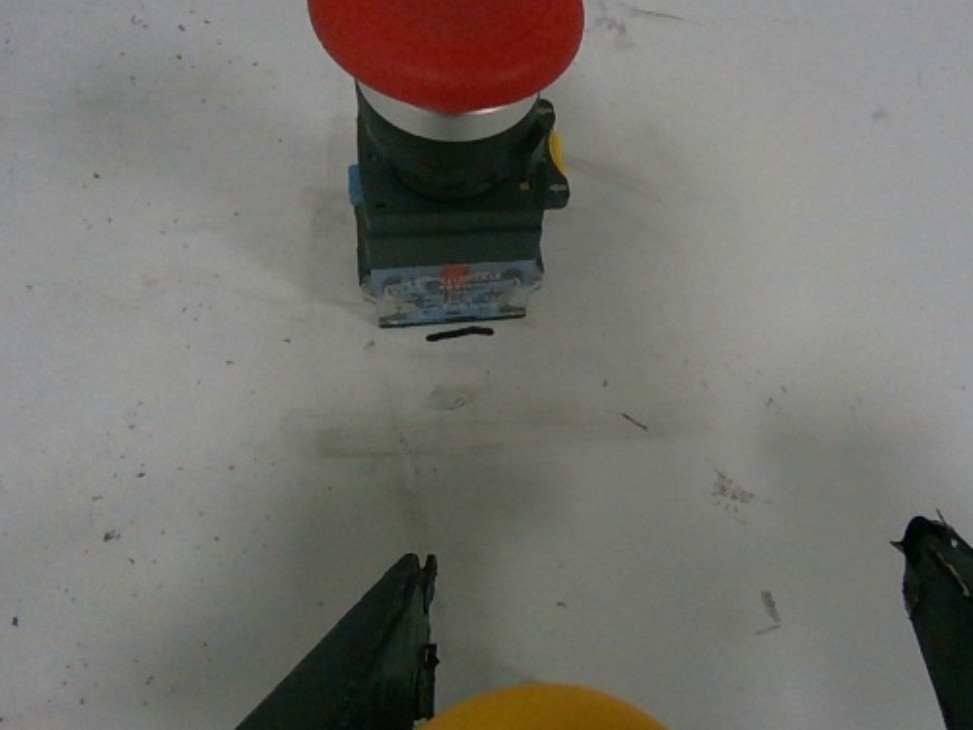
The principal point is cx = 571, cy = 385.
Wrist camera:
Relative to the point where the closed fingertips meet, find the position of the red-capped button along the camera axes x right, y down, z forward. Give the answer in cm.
-2.5, -7.5, 0.7
